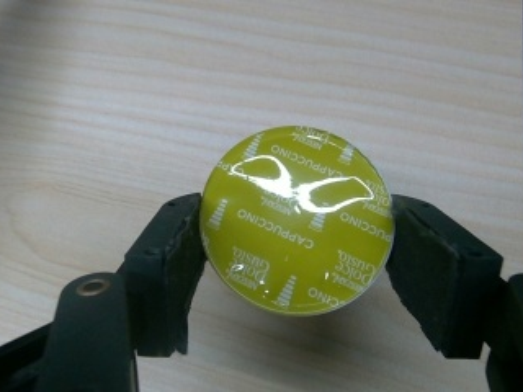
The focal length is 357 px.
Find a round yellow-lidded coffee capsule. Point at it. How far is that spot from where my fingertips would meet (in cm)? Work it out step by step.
Where the fingertips would meet: at (290, 216), depth ≈ 11.2 cm
Round yellow-lidded coffee capsule: at (296, 221), depth ≈ 8.8 cm
Ahead = object depth - fingertip depth = 8.8 - 11.2 = -2.4 cm
Right of the fingertips ≈ 0.0 cm
Down from the fingertips ≈ 0.0 cm
Distance = √(ahead² + right² + down²) = √((-2.4)² + 0.0² + 0.0²) = 2.4 cm
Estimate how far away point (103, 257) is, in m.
0.144
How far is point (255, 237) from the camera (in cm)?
8.9
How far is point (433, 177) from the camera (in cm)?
14.8
